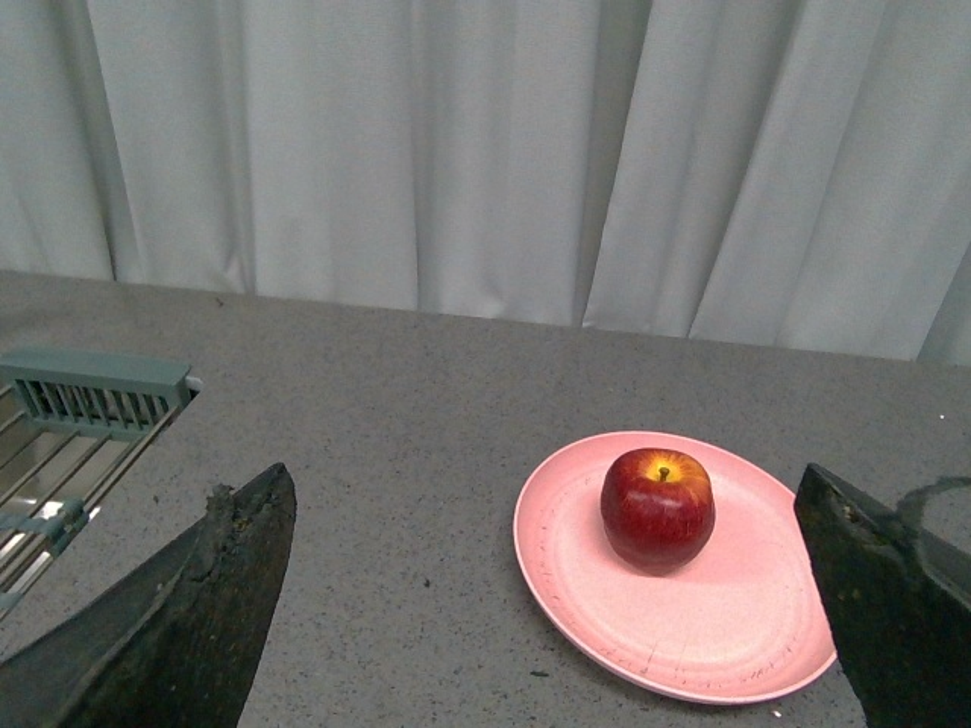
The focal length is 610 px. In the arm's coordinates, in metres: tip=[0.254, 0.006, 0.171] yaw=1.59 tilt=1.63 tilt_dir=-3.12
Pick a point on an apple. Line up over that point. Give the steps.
Apple: pixel (657, 507)
Spot straight below the gripper: below the image
Error right in the image ~ 0.106 m
Error up in the image ~ 0.227 m
Image right, in the arm's axes = (cos(yaw), sin(yaw)) = (cos(1.59), sin(1.59)) = (-0.019, 1.000)
Image up, in the arm's axes = (-sin(yaw), cos(yaw)) = (-1.000, -0.019)
Move = error right * image right + error up * image up = 0.106 * (-0.019, 1.000) + 0.227 * (-1.000, -0.019) = (-0.229, 0.102) m
Target = tip + move = (0.254, 0.006) + (-0.229, 0.102) = (0.025, 0.108) m
Distance to move = sqrt((-0.229)**2 + 0.102**2) = 0.251 m
Lined up before the move (within 0.02 m)? 0.251 >= 0.02, so no
